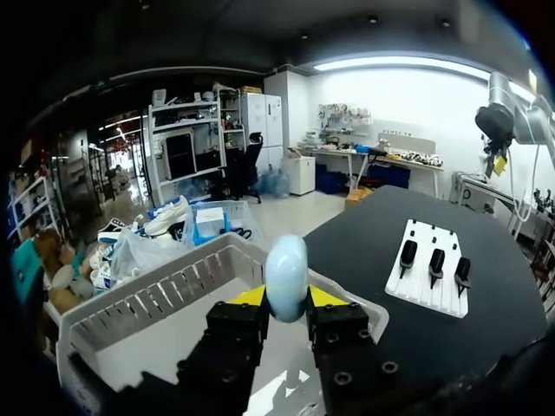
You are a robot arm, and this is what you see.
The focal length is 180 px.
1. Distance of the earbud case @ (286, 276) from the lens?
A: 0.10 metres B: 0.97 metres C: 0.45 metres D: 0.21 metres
A: 0.10 metres
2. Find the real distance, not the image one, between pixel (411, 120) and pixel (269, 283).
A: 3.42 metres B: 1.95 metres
A: 3.42 metres
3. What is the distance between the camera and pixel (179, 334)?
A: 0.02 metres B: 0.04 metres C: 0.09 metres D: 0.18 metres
D: 0.18 metres
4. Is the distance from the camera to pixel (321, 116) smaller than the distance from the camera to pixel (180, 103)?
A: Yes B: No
B: No
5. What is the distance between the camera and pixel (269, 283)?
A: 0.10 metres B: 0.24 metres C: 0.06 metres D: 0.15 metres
A: 0.10 metres
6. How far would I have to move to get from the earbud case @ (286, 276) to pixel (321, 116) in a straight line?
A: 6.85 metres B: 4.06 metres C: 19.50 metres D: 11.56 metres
B: 4.06 metres
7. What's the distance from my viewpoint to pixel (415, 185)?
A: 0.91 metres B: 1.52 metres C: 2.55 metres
C: 2.55 metres
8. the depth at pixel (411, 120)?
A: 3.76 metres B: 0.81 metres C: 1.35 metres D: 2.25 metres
D: 2.25 metres
